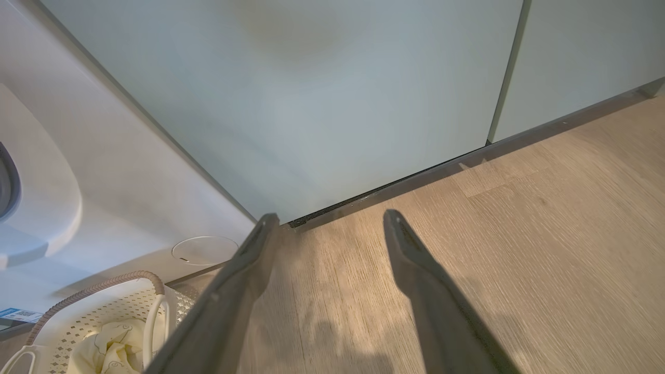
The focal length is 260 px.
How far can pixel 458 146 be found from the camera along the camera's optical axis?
41.9 cm

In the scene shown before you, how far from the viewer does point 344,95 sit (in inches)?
11.43

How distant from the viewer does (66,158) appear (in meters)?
0.256

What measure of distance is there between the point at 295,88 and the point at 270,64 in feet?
0.115

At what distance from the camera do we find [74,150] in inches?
9.94

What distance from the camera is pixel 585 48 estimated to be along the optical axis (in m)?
0.323

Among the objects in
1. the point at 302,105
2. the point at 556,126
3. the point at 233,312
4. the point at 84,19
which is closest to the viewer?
the point at 233,312

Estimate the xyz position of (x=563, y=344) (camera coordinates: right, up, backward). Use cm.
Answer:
(31.9, -21.5, -33.1)

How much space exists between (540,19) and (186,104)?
1.318 feet

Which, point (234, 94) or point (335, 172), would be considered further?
point (335, 172)

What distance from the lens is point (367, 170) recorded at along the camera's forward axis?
40.4 cm

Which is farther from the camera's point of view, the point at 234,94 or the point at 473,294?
the point at 473,294

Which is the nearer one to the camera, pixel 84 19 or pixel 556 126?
pixel 84 19

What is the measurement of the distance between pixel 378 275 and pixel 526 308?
0.222 m

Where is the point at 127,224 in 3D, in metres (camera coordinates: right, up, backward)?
(-0.294, -0.052, -0.355)

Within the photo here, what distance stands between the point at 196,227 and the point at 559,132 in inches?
28.58

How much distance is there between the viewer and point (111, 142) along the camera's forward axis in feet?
0.846

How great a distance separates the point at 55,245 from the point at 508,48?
2.233 feet

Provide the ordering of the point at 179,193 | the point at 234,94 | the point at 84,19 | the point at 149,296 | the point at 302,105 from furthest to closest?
the point at 149,296 > the point at 179,193 > the point at 302,105 > the point at 234,94 > the point at 84,19

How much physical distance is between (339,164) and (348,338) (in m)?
0.279

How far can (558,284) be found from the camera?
0.370m

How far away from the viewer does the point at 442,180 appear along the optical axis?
523 mm

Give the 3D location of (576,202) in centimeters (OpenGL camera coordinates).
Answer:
(42.7, -2.6, -42.7)
